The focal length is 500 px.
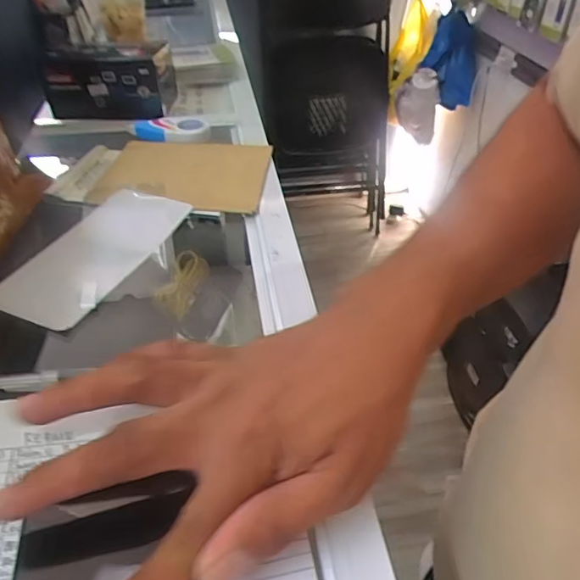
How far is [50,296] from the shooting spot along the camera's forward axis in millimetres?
347

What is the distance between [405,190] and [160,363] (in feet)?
7.738

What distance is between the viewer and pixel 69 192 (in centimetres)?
45.0

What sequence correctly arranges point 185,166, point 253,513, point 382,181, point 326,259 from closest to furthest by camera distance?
1. point 253,513
2. point 185,166
3. point 326,259
4. point 382,181

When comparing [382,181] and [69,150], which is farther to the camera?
[382,181]

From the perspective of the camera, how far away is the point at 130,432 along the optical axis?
0.207m

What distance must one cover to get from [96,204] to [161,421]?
11.32 inches

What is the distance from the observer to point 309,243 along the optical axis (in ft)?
6.997

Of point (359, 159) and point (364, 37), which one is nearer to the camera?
point (364, 37)

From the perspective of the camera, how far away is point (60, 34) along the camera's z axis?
0.619 meters

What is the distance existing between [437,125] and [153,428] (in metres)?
1.869

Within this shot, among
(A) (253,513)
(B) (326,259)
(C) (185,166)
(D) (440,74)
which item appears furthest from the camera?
(B) (326,259)

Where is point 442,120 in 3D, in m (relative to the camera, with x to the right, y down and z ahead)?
(0.549, -0.610, 1.802)

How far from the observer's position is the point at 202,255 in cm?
68.9

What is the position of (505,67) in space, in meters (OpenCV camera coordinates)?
(0.694, -0.716, 1.607)

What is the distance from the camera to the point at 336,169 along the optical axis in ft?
6.933

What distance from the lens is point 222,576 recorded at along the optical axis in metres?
0.190

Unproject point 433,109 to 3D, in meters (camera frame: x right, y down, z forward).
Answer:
(0.507, -0.636, 1.764)

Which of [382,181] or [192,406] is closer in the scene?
[192,406]

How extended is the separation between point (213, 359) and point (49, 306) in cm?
16.2

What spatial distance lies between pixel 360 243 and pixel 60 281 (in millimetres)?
1907

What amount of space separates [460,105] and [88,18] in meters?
1.402

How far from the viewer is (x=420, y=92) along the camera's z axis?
1694mm
